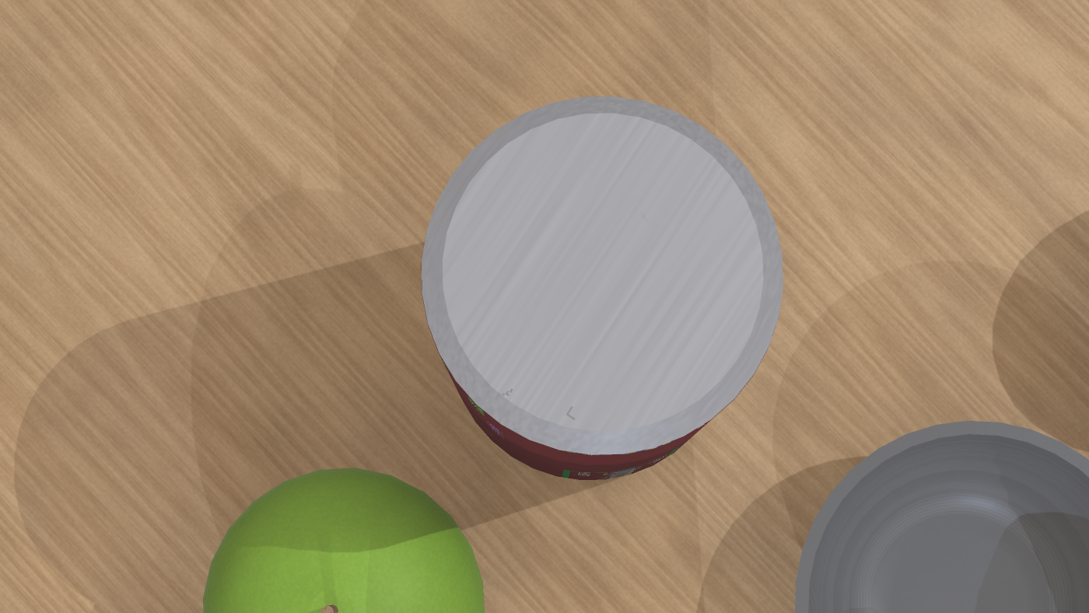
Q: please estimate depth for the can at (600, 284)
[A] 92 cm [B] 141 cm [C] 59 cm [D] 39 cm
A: [D]
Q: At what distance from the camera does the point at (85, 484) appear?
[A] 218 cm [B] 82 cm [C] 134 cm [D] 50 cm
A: [D]
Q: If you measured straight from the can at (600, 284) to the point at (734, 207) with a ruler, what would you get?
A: 3 cm
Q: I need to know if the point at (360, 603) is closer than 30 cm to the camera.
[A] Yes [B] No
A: [B]
